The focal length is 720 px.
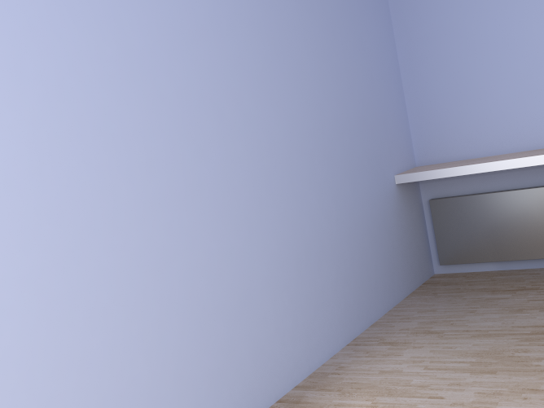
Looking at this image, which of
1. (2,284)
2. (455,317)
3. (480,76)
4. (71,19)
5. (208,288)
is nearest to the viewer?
(2,284)

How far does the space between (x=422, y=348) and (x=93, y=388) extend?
2.02 meters

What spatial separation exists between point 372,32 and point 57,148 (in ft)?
10.2

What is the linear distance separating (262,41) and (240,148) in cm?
66

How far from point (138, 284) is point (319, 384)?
1.30m

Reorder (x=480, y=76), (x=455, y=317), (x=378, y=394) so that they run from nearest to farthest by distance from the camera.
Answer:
(x=378, y=394)
(x=455, y=317)
(x=480, y=76)

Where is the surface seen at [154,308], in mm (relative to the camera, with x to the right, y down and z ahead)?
(-471, 417, 2868)

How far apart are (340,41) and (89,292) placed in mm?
2696

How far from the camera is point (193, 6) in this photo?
131 inches

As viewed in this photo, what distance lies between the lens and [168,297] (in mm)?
2949

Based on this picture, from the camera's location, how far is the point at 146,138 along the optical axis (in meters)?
2.94

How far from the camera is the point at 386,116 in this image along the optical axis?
5142 millimetres

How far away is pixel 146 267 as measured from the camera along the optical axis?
2856 mm

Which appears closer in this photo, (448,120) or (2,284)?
(2,284)

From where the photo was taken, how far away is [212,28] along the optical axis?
3433mm

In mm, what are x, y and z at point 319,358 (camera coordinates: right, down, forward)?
(259, 844, 3954)

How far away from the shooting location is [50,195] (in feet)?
8.13

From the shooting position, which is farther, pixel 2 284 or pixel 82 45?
pixel 82 45

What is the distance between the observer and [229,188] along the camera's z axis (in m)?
3.40

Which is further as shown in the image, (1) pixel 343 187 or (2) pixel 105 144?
(1) pixel 343 187

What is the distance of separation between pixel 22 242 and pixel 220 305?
112 centimetres

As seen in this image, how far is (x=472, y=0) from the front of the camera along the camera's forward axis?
5116 mm

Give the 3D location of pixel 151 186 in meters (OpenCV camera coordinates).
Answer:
(-0.49, -0.07, 2.94)
